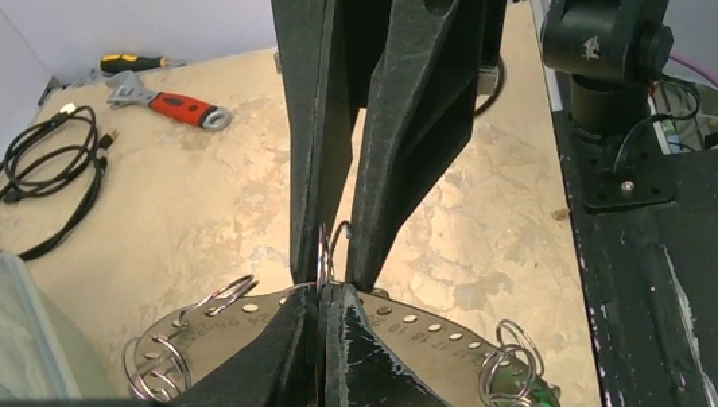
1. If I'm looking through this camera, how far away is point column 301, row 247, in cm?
Approx. 14.9 cm
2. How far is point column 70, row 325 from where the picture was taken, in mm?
Approx. 504 mm
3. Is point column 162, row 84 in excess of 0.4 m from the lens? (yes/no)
Yes
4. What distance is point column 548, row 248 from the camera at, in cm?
Approx. 46.9 cm
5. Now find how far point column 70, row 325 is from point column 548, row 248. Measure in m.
Approx. 0.414 m
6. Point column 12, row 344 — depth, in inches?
Approx. 14.5 in
